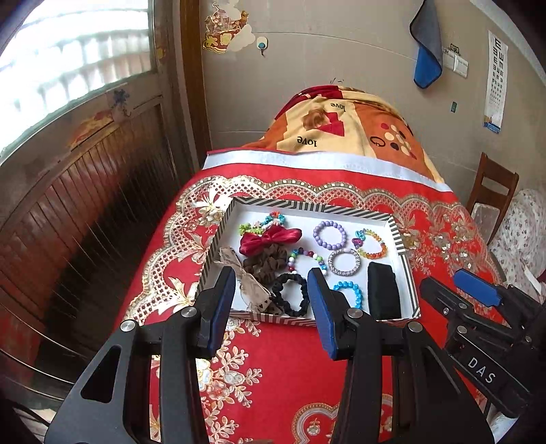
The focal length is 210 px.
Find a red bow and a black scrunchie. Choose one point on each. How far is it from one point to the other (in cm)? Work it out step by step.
Red bow: pixel (253, 244), depth ~ 33.8 cm
Black scrunchie: pixel (277, 299), depth ~ 27.8 cm
Offset across the image ~ 8.1 cm
Depth offset = 33.8 - 27.8 = 6.0 cm
Straight-line distance = sqrt(offset across the image**2 + depth offset**2) = sqrt(8.1**2 + 6.0**2) = 10.1 cm
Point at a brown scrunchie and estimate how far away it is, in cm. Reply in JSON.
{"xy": [262, 265], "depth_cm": 32.8}
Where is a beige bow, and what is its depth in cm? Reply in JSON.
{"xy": [255, 293], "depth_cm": 27.2}
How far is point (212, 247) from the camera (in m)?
0.330
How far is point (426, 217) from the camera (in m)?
0.419
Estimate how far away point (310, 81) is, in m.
0.604
